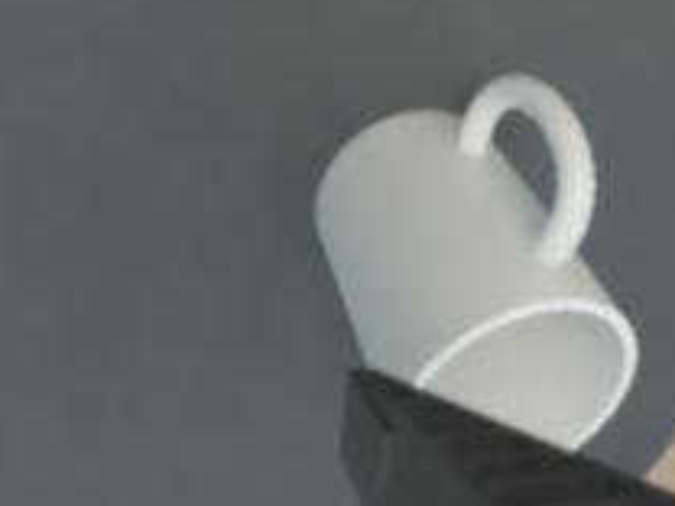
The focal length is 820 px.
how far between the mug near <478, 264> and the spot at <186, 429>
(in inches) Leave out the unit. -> 7.5
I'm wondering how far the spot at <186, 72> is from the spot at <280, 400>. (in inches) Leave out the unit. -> 6.5
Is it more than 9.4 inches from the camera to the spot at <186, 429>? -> yes
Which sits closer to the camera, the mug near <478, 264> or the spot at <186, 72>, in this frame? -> mug near <478, 264>
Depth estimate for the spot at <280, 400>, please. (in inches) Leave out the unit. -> 14.4
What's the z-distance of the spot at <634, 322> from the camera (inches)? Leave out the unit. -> 15.5
